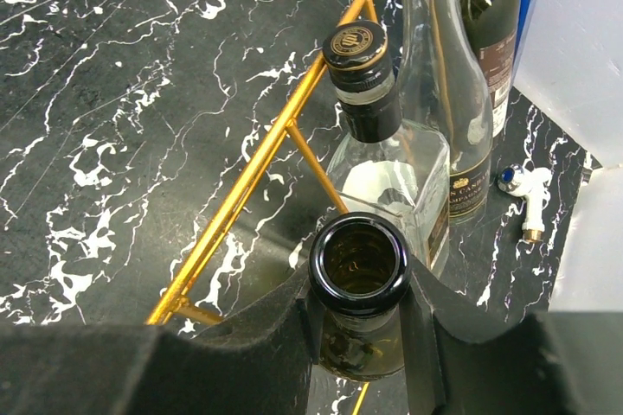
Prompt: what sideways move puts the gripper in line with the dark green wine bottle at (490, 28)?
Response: Approximately 10.2 centimetres to the right.

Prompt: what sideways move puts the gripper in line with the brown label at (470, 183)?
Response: Approximately 9.5 centimetres to the right.

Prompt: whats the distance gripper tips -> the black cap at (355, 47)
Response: Around 8.9 centimetres, I'd say.

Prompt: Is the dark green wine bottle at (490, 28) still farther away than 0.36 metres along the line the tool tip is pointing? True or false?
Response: False

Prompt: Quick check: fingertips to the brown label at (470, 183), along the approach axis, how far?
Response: Approximately 15.0 centimetres.

